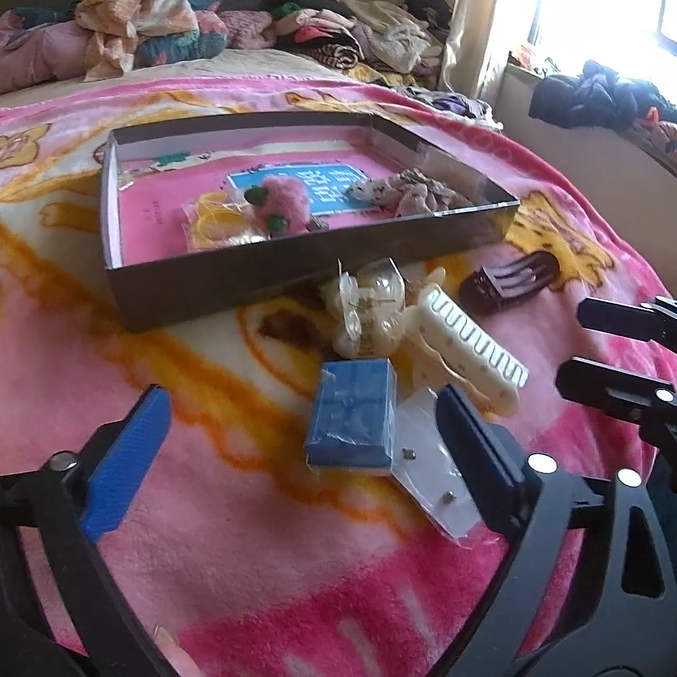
<question>in this photo, which way does the small blue packet have to slide to end up at the shallow dark box near x=187, y=286: right or left?</question>
<answer>Left.</answer>
<question>Is the small blue packet too wide for gripper fingers that max out at 0.77 inches? (yes/no)</question>
<answer>Yes.</answer>
<question>In the wrist camera image, which vertical direction is the shallow dark box near x=187, y=286 from the small blue packet? Reply with down or up.</question>
<answer>Up.</answer>
